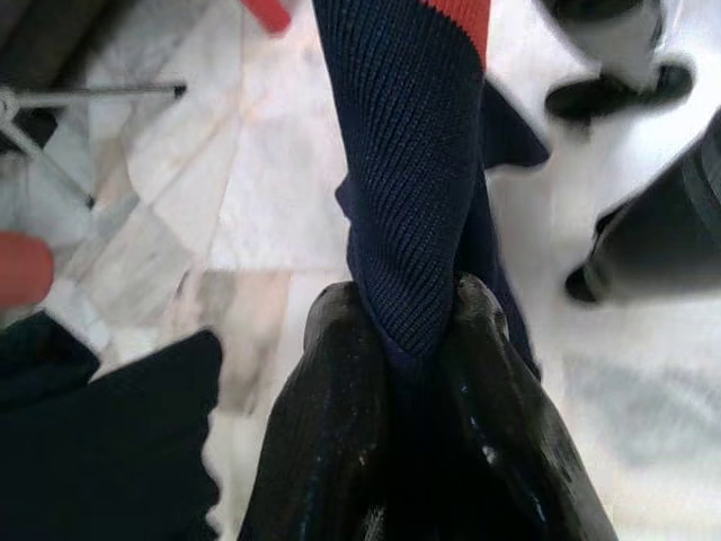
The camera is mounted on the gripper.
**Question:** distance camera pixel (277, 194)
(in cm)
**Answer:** around 92.6 centimetres

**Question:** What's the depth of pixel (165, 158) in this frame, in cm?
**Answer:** around 104.7 centimetres

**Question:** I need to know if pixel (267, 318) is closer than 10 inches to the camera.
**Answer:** no

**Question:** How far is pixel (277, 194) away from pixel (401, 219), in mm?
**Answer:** around 894 millimetres

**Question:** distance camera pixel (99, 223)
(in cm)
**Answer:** around 112.6 centimetres

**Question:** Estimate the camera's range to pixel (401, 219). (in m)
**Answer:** around 0.062 metres

